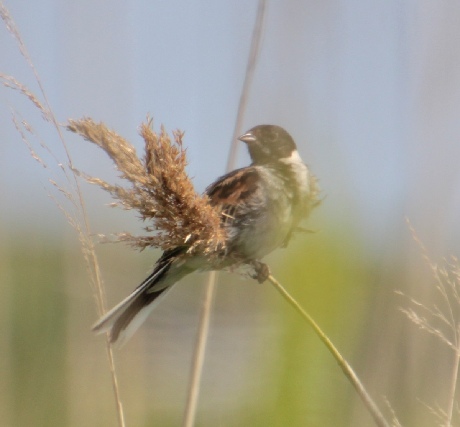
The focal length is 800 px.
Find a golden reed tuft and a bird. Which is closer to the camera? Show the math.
Golden reed tuft: pixel (158, 190), depth: about 34.0 cm
Bird: pixel (243, 222), depth: about 44.2 cm
Depths: 34.0 < 44.2
Closer: golden reed tuft
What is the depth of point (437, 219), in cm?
44.7
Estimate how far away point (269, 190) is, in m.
0.448
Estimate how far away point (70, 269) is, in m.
0.493
